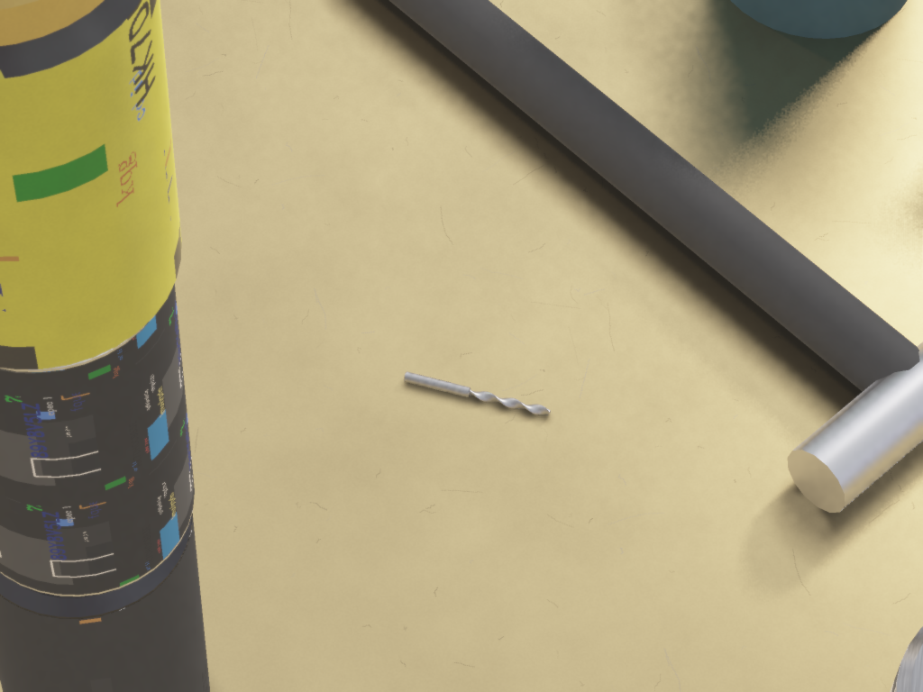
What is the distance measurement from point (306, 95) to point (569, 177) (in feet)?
0.36

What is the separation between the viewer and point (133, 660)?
773 mm

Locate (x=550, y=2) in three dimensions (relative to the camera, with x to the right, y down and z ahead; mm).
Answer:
(36, -138, 1044)

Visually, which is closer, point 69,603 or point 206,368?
point 69,603

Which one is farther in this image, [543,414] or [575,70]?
[575,70]

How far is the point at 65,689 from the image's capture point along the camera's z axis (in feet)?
2.56

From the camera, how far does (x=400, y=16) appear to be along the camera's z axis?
3.401ft

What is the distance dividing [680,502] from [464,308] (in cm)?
11.2

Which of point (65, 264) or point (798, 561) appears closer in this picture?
point (65, 264)

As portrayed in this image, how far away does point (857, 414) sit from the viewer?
90.4cm

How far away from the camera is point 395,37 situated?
3.380ft

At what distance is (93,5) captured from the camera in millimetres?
546

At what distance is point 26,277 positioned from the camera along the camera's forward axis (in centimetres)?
60.1

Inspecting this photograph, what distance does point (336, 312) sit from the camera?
952 millimetres

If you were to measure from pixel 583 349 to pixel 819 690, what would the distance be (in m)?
0.16

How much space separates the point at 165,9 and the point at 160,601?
348 millimetres

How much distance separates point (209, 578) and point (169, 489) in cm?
16.9

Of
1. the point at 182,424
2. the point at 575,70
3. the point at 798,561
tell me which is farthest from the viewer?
the point at 575,70

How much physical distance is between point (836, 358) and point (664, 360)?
0.06m

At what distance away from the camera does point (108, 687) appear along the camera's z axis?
78.0 centimetres

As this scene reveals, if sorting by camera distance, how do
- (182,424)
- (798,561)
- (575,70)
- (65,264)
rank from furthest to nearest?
(575,70) → (798,561) → (182,424) → (65,264)

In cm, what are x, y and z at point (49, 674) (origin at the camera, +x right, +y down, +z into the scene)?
(-12.3, 9.8, 77.4)

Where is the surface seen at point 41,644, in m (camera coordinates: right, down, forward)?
(-0.123, 0.087, 0.759)
